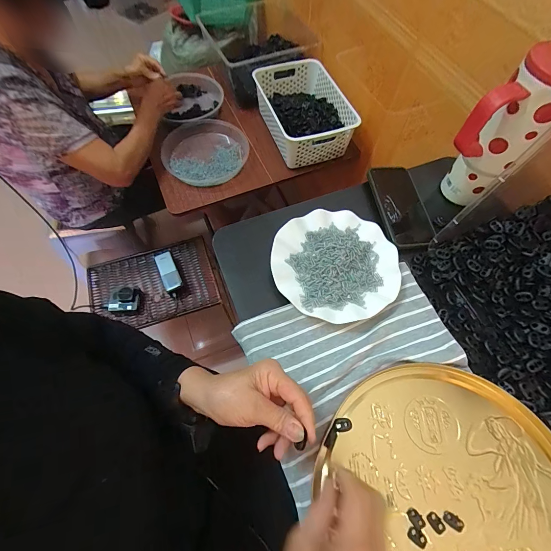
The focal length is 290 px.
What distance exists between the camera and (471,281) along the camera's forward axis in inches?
16.95

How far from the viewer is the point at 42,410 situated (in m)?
0.357

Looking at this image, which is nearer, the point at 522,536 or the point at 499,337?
the point at 522,536

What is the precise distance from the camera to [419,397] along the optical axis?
0.372 metres

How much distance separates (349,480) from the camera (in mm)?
263

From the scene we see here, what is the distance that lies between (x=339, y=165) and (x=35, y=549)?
3.100 feet

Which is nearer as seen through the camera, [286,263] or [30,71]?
[286,263]

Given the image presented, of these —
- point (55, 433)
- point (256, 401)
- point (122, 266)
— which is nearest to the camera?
point (256, 401)

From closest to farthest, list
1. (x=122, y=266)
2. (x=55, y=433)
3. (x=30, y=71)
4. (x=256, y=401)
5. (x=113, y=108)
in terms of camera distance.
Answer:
(x=256, y=401)
(x=55, y=433)
(x=30, y=71)
(x=122, y=266)
(x=113, y=108)

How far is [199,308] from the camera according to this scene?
0.881 meters

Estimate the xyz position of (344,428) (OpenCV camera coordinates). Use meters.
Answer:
(0.082, 0.182, 0.352)

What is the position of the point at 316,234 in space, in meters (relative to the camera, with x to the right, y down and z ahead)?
(0.065, -0.065, 0.471)

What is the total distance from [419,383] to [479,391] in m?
0.070

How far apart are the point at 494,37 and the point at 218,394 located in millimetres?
664

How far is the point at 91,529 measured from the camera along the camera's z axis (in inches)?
14.08

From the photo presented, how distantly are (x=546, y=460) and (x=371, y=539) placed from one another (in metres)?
0.274

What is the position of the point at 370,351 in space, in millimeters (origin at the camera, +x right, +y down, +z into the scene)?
(127, 102, 397)

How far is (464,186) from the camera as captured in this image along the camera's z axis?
48.1 cm

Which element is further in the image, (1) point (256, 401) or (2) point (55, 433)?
(2) point (55, 433)

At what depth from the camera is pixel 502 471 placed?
338 mm

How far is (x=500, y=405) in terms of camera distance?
0.363m

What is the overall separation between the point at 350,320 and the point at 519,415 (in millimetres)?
225

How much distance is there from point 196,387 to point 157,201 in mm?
880
